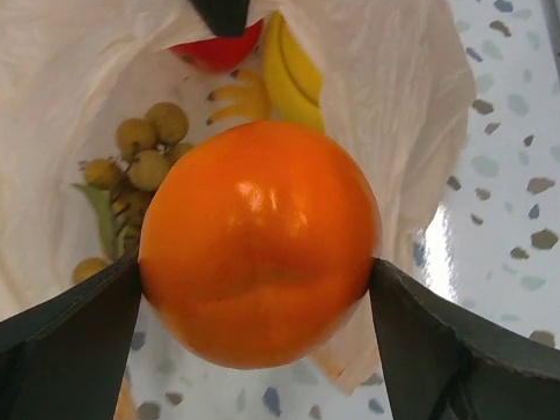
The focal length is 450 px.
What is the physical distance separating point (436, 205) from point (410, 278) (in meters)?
0.219

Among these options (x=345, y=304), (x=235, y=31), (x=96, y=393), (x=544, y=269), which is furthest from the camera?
(x=544, y=269)

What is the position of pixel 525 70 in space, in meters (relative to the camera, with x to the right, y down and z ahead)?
(0.197, -0.112, 0.355)

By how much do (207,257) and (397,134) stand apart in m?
0.133

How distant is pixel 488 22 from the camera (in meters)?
0.368

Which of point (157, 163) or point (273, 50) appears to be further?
point (273, 50)

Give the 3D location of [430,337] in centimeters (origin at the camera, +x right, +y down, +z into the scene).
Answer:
(3.1, 2.6, 9.3)

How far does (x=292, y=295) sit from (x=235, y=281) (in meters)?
0.016

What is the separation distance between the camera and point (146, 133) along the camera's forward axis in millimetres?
276

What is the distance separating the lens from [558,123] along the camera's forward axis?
1.120ft

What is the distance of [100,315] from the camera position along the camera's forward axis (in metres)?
0.113

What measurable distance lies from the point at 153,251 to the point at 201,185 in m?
0.025

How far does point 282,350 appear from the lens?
13.2 centimetres

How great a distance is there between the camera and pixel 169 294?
0.422 feet

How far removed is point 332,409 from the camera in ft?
1.012

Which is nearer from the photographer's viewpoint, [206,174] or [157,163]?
[206,174]

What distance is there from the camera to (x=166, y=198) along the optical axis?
13.1 centimetres

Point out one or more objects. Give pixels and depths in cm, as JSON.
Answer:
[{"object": "orange fruit", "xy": [259, 237], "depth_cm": 12.0}]
